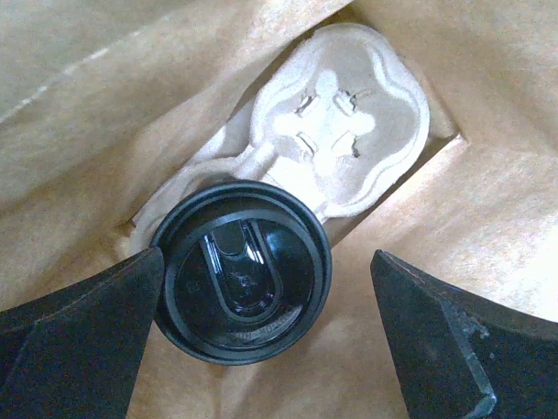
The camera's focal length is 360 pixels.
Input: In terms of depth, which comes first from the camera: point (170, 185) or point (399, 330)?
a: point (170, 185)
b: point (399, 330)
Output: b
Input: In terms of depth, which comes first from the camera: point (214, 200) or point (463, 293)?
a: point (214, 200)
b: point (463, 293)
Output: b
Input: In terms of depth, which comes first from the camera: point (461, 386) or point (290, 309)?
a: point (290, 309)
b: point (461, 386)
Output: b
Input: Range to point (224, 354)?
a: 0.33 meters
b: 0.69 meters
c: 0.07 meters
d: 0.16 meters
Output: d
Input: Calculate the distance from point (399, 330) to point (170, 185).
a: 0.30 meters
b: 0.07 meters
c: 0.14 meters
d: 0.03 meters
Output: c
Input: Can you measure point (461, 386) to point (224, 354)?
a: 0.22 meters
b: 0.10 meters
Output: b
